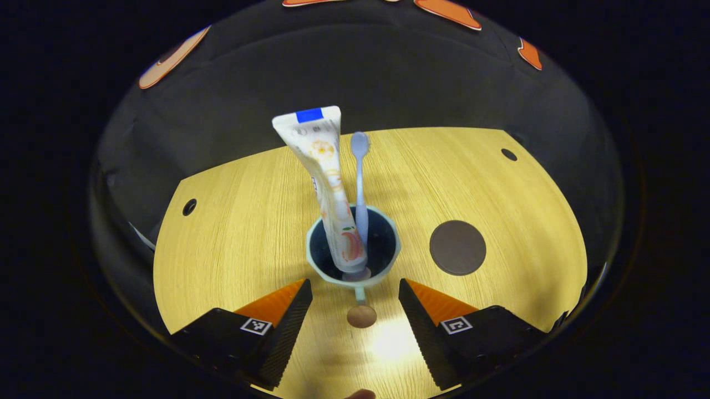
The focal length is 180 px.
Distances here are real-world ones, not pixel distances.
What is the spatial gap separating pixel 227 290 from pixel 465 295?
0.35 m

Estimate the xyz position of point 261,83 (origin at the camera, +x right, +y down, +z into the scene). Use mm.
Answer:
(-161, -238, 209)

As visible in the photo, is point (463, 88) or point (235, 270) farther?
point (463, 88)

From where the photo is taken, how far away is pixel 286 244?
0.797ft

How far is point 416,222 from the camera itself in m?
0.25

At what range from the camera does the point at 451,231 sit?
23.2cm

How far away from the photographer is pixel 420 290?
116mm

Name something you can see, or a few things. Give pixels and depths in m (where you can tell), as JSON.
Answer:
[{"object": "dark round coaster", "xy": [457, 247], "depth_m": 0.216}, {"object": "white toothpaste tube", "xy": [324, 182]}, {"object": "wooden worktop", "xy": [233, 238], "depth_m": 0.249}, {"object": "pale green cup", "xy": [383, 250]}]

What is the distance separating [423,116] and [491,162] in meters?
0.21

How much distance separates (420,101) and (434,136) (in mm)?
108

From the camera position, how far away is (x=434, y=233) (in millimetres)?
234

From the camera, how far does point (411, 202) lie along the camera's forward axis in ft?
0.89

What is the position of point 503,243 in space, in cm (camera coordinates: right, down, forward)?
(24.7, 7.5, 20.7)

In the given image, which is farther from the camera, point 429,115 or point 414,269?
point 429,115

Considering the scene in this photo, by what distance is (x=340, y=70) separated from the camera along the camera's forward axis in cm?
22.4

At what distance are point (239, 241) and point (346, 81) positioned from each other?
36.8cm

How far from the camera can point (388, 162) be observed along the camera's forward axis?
1.090ft
